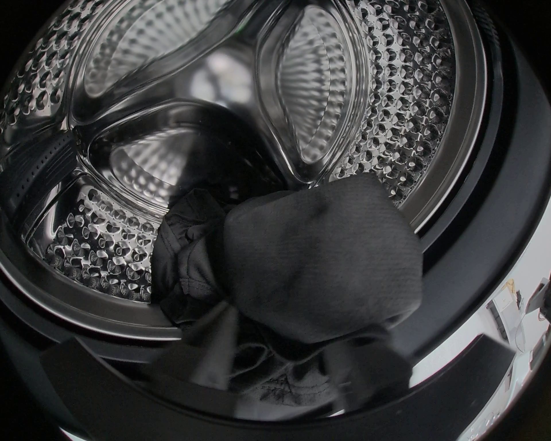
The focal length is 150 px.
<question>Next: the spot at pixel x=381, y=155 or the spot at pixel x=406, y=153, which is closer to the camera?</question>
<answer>The spot at pixel x=406, y=153</answer>
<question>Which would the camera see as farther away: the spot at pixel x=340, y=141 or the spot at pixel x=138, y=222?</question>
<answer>The spot at pixel x=340, y=141</answer>
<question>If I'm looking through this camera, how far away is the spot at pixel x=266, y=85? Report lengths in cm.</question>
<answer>Roughly 15.2 centimetres</answer>
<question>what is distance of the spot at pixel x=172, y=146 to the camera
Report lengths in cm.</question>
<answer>Roughly 18.2 centimetres</answer>
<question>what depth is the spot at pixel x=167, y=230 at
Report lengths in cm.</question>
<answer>Roughly 15.7 centimetres</answer>
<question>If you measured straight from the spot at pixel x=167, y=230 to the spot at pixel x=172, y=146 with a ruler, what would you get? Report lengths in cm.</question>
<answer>Roughly 12.8 centimetres</answer>
